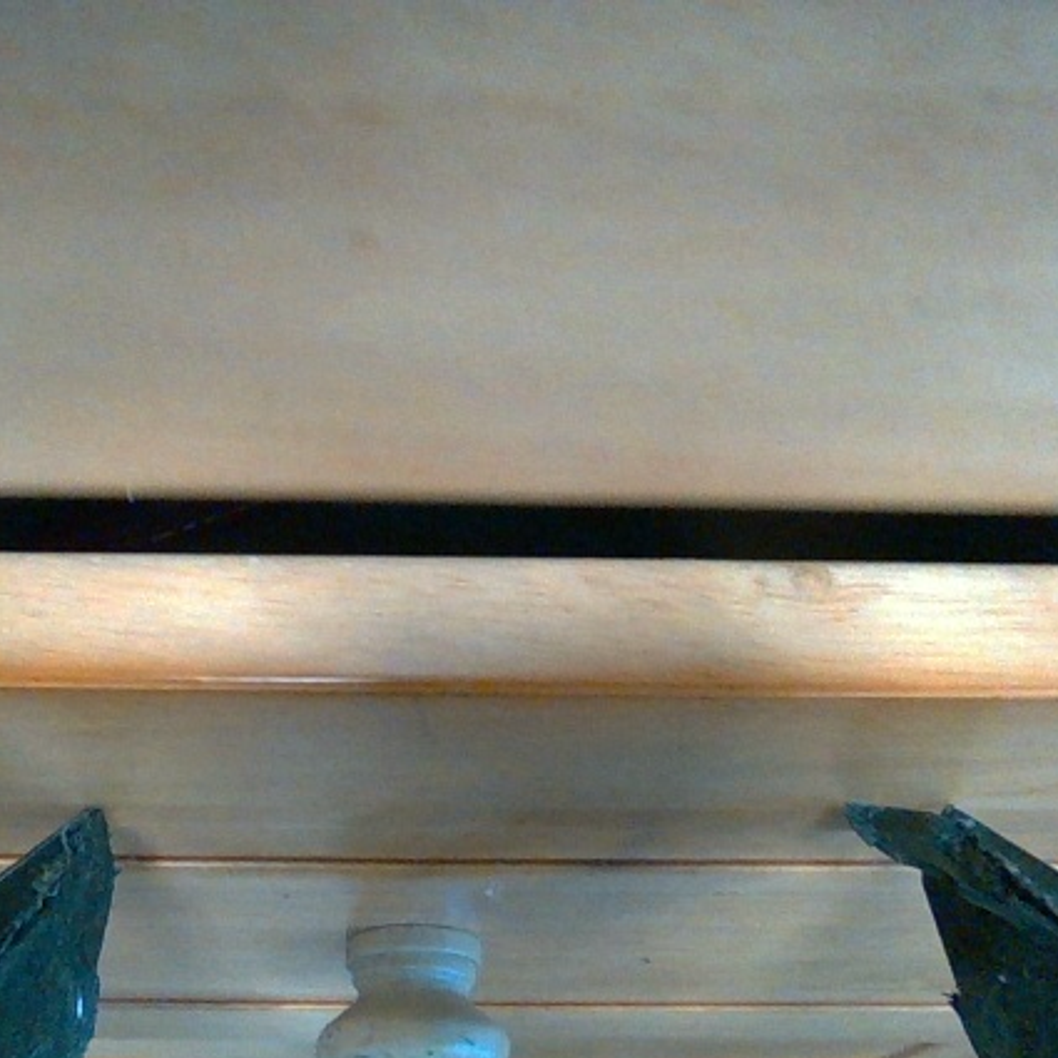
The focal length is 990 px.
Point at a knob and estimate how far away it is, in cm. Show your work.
Pixel: (411, 1021)
Edges: (350, 1004), (508, 1049)
Apparent span = sqrt((508 - 350)**2 + (1049 - 1004)**2) = 164 px
Real span ~ 1.8 cm
Distance from the camera = focal length * real span / apparent span = 990 * 1.8 / 164 = 10.9 cm
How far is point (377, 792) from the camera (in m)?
0.091
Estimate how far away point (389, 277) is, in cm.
6.3
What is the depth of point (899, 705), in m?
0.083
